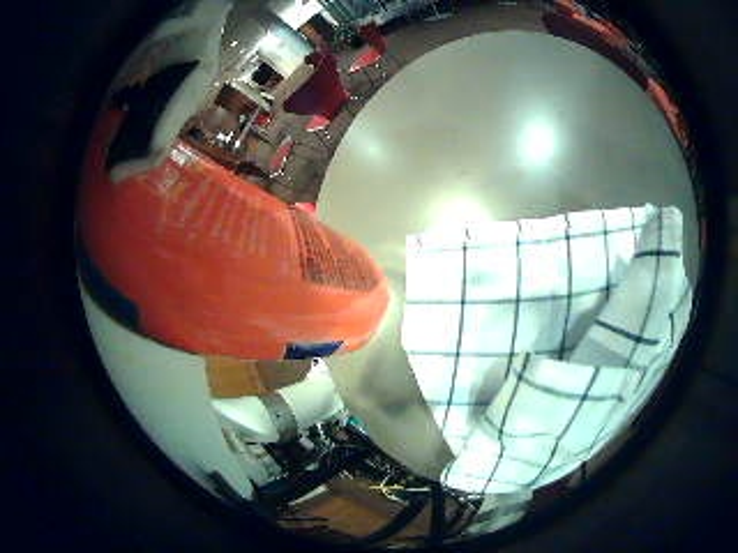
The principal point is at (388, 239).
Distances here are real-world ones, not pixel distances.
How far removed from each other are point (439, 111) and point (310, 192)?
1602 millimetres

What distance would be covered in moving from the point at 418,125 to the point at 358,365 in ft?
1.256

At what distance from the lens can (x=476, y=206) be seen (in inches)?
7.46

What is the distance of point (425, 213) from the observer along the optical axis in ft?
0.718

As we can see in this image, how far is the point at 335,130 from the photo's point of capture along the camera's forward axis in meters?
1.717

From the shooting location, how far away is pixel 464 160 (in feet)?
0.693

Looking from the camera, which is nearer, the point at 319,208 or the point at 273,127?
the point at 319,208

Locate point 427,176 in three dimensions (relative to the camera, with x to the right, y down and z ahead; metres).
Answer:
(0.051, -0.076, 0.231)

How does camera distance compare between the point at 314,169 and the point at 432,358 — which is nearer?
the point at 432,358

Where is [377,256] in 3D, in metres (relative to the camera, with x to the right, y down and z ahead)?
(-0.018, 0.035, 0.235)

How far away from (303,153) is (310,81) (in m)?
1.312

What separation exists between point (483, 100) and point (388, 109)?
0.190 m

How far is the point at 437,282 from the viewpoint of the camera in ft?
0.609

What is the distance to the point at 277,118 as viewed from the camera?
338.9cm

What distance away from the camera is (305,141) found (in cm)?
201.0

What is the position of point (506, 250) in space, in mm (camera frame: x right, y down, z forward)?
(119, 19, 158)

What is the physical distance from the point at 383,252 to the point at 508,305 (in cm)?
16.1

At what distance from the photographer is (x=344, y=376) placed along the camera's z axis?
0.204 metres

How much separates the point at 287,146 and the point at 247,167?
501mm

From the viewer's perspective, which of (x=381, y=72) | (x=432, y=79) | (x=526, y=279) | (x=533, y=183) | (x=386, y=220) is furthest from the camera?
(x=381, y=72)

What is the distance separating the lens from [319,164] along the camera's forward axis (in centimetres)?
165.5

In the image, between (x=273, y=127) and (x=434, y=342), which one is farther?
(x=273, y=127)

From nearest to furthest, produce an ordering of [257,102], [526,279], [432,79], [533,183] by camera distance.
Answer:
[526,279] → [533,183] → [432,79] → [257,102]
